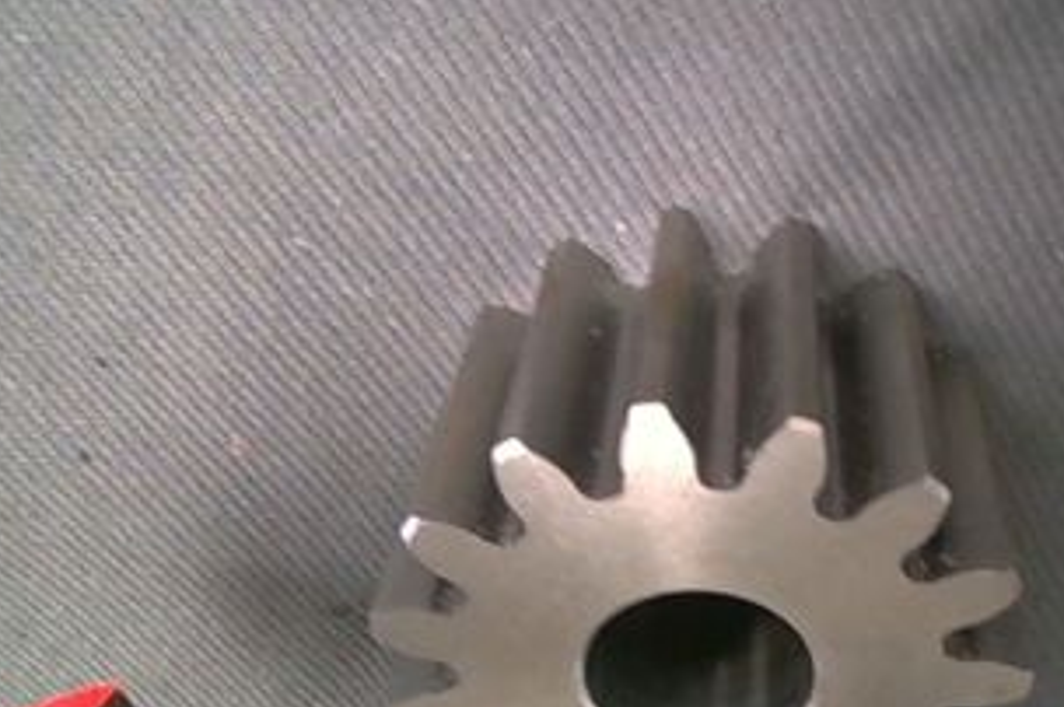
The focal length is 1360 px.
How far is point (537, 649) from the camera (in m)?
0.084
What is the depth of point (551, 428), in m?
0.078
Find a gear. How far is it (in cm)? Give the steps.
Location: (698, 565)
Endpoints: (371, 622), (992, 479)
Span in pixels = √((992 − 371)² + (622 − 479)²) = 637 px
True span ≈ 4.0 cm
Depth = focal length × true span ÷ span in pixels = 1360 × 4.0 ÷ 637 = 8.5 cm
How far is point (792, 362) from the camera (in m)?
0.079
